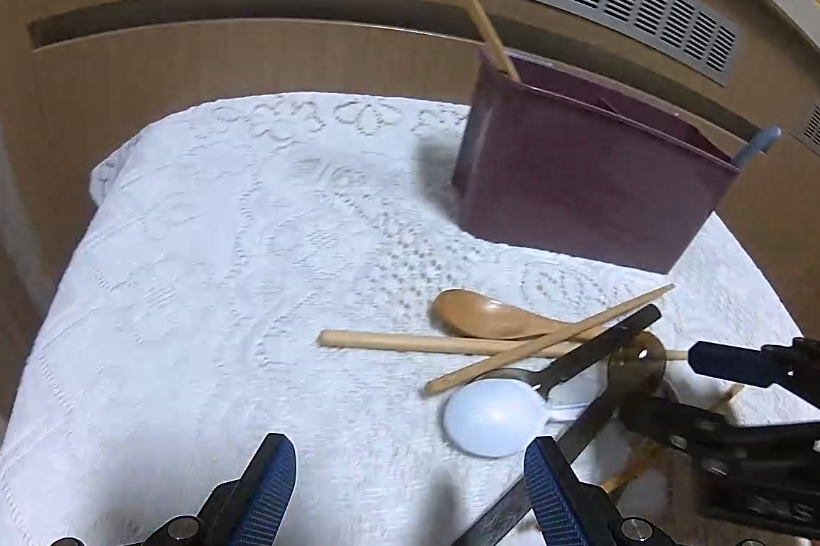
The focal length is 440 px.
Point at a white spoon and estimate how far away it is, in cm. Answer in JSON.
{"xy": [494, 415], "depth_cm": 17.1}
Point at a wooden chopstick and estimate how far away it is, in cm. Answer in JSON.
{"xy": [470, 0], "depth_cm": 16.6}
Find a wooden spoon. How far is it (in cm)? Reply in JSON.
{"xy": [477, 312], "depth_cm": 21.8}
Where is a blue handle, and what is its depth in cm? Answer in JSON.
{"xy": [757, 143], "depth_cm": 20.6}
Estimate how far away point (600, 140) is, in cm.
21.3
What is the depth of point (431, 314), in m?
0.221
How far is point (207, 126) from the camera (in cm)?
30.5
